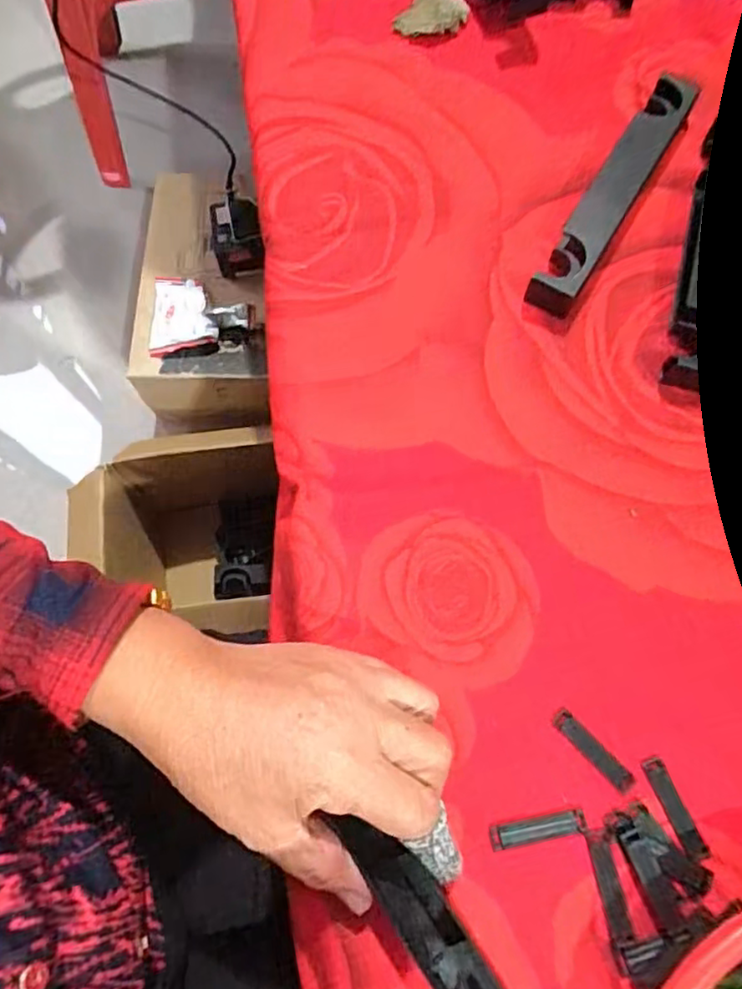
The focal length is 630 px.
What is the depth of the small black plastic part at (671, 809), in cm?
29.9
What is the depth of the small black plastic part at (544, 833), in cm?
29.7
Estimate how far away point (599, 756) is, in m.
0.307
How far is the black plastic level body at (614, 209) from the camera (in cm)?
42.4
